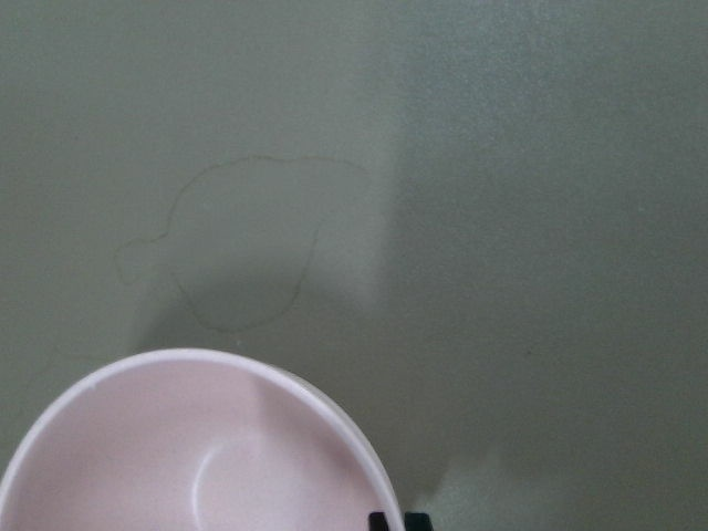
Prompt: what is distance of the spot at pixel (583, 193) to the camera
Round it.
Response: 17 centimetres

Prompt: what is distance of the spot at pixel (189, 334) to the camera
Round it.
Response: 19 centimetres

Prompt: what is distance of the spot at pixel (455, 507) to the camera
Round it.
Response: 17 centimetres

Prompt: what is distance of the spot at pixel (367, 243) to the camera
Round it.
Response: 19 centimetres

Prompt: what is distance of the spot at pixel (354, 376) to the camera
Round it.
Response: 18 centimetres

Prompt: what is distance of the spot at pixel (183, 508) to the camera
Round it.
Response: 18 centimetres

